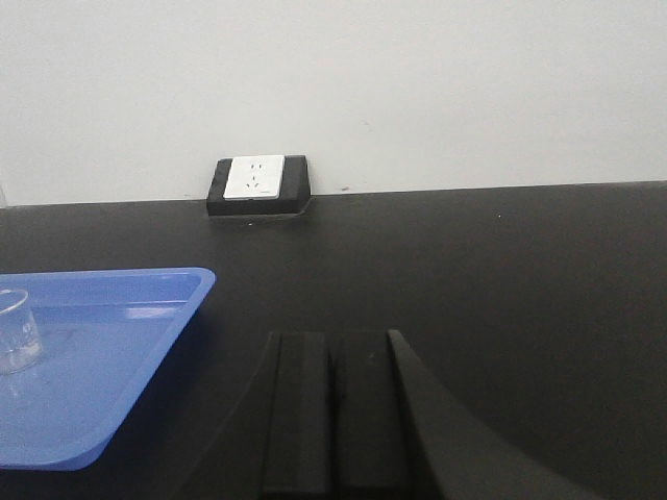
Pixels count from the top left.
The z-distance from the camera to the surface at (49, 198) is 95.4 cm.
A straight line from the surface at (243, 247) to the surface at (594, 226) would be 43.8 cm long.
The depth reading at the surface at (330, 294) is 52.8 cm.
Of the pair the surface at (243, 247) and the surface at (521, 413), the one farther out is the surface at (243, 247).
